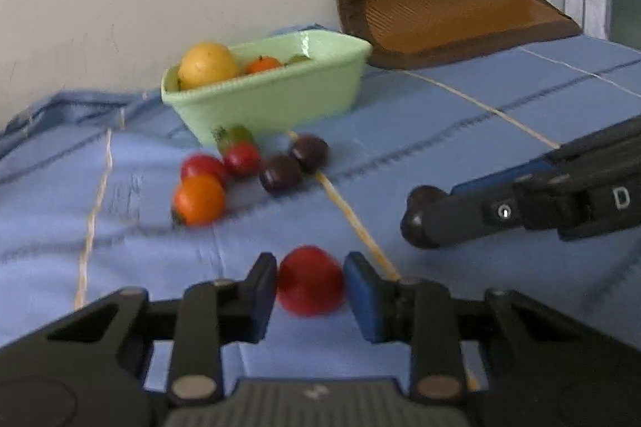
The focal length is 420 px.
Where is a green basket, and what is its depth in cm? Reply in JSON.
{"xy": [273, 101], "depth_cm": 31.2}
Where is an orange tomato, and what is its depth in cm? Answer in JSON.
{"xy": [199, 199], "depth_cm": 23.1}
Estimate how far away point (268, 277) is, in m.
0.129
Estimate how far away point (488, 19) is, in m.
0.535
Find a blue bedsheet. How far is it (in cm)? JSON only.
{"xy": [103, 156], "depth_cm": 34.1}
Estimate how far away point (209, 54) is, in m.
0.381
